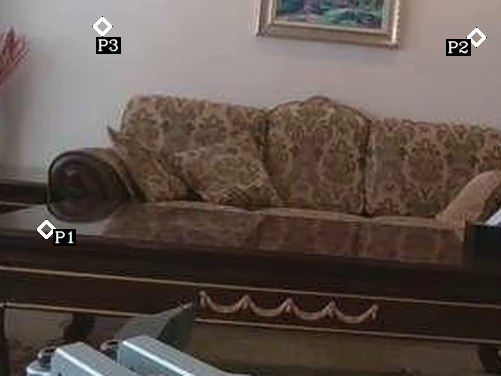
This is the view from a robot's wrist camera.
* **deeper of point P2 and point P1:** Point P2.
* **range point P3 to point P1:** 2.28 m.
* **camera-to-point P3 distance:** 3.80 m.
